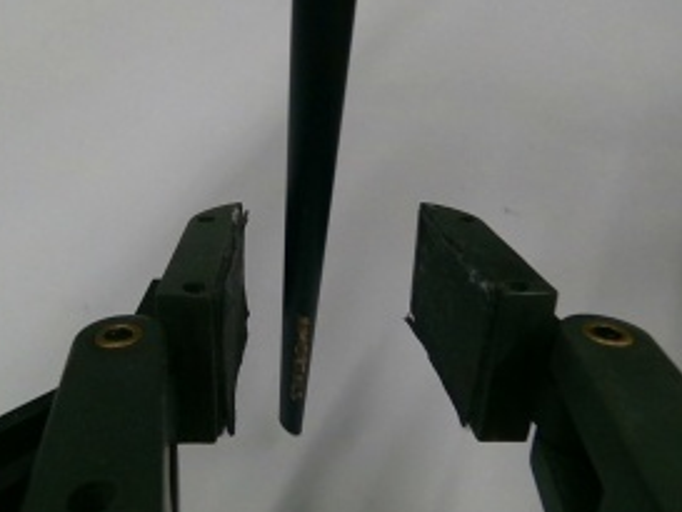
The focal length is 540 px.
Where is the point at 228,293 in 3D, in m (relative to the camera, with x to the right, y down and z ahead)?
(-0.017, 0.006, 0.082)

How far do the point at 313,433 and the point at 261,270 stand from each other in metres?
0.057

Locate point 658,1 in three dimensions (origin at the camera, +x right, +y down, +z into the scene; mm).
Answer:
(197, -159, 352)

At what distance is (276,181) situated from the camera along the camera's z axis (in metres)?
0.205

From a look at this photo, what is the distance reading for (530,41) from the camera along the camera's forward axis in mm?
299

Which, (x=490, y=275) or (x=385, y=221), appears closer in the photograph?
(x=490, y=275)

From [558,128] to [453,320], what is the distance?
7.40 inches

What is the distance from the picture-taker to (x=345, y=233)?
0.628ft

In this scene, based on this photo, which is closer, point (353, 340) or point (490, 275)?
point (490, 275)

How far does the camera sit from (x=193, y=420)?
0.079m

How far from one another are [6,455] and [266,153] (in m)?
0.165

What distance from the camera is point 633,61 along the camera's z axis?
0.297 metres

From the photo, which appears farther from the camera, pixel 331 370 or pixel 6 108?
pixel 6 108

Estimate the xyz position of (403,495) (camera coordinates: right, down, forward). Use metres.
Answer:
(0.015, 0.059, 0.136)

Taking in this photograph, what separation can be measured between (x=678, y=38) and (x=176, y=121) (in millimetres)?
285

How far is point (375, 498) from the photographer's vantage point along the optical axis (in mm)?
135

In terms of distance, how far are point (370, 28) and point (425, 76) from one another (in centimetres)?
5.0

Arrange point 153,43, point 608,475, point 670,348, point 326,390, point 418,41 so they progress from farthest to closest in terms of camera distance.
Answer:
point 418,41, point 153,43, point 670,348, point 326,390, point 608,475

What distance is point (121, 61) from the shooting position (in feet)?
0.808

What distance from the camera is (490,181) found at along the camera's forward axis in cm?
21.9

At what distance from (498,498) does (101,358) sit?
111mm

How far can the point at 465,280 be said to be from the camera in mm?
86

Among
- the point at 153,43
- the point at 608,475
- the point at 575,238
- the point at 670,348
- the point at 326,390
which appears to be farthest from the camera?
the point at 153,43
